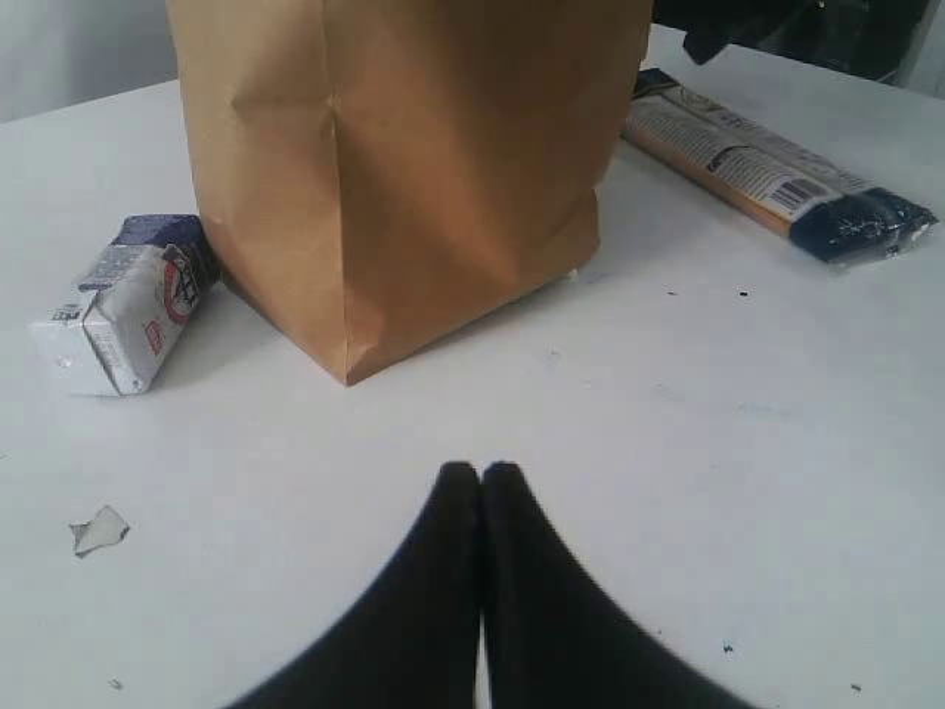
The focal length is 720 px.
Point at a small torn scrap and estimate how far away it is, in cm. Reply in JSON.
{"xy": [98, 529], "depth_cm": 30.1}
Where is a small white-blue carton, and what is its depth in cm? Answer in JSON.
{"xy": [126, 303], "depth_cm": 34.5}
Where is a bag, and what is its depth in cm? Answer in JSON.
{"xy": [415, 164], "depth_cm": 31.7}
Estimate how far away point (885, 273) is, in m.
0.452
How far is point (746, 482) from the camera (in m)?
0.320
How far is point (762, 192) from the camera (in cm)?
48.3
